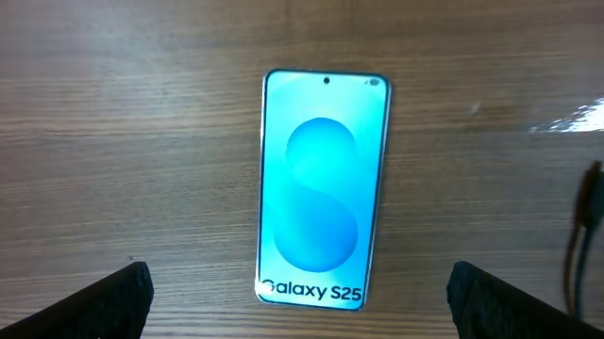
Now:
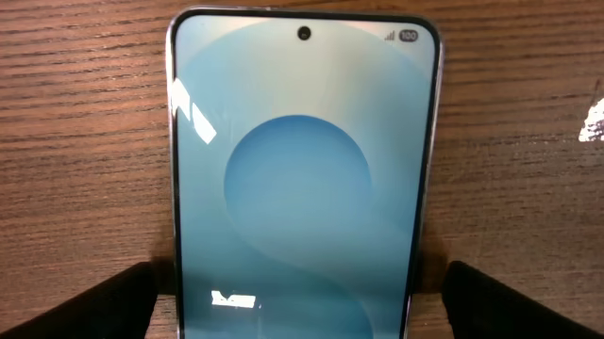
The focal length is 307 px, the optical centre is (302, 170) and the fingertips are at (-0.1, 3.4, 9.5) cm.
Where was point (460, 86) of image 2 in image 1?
[401, 104]
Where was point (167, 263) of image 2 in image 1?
[253, 189]
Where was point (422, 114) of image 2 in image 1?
[381, 117]
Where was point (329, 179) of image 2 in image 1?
[336, 147]
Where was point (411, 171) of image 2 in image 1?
[375, 144]
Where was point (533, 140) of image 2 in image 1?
[437, 132]
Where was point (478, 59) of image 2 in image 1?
[409, 92]
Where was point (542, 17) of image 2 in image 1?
[441, 72]
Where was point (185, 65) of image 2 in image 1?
[271, 93]
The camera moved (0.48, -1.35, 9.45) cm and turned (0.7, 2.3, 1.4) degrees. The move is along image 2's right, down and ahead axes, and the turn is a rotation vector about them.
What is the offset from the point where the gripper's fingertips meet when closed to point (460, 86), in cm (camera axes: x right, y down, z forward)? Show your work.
Same point in image 1: (401, 104)
Lens distortion: small
Without the rotation = (401, 104) rotated by (-0.7, -2.3, -1.4) degrees = (386, 106)
Shift in x = 386 - 460 = -74 px
Pixels from centre = 386 - 302 = 84 px
Depth = (focal length * move right - pixels from centre * move ahead) / shift = (307 * 0.48 - 84 * 9.45) / (-74) = (147.36 - 793.8) / (-74) = -646.44 / (-74) = 8.7 cm
Right of the camera = (x - centre x) * depth / focal length = (460 - 302) * 8.7 / 307 = 4.5 cm
Down from the camera = (y - centre y) * depth / focal length = (86 - 170) * 8.7 / 307 = -2.4 cm
Offset = (right, down, depth) - fingertips = (4.5, -2.4, 8.7) - (-0.1, 3.4, 9.5) = (4.6, -5.8, -0.8) cm
Between the fingers? no
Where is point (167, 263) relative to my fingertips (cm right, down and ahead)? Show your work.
Same point in image 1: (253, 189)
Lens distortion: small
Without the rotation = (253, 189) rotated by (-0.7, -2.3, -1.4) degrees = (241, 194)
Shift in x = 241 - 167 = 74 px
Pixels from centre = 241 - 302 = -61 px
Depth = (focal length * move right - pixels from centre * move ahead) / shift = (307 * 0.48 - (-61) * 9.45) / 74 = (147.36 - (-576.45)) / 74 = 723.81 / 74 = 9.8 cm
Right of the camera = (x - centre x) * depth / focal length = (167 - 302) * 9.8 / 307 = -4.3 cm
Down from the camera = (y - centre y) * depth / focal length = (263 - 170) * 9.8 / 307 = 3.0 cm
Offset = (right, down, depth) - fingertips = (-4.3, 3.0, 9.8) - (-0.1, 3.4, 9.5) = (-4.2, -0.4, 0.3) cm
Between the fingers? maybe
